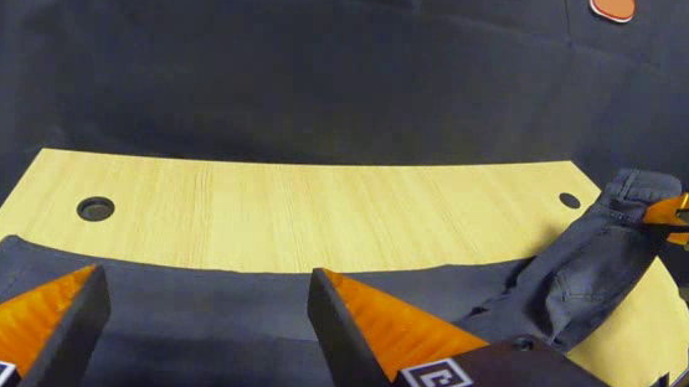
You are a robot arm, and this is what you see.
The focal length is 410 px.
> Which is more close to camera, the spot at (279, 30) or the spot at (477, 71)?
The spot at (279, 30)
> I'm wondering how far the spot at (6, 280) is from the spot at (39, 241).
0.093 meters
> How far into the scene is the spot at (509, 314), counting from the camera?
0.487 meters
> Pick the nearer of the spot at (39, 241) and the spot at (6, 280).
The spot at (6, 280)
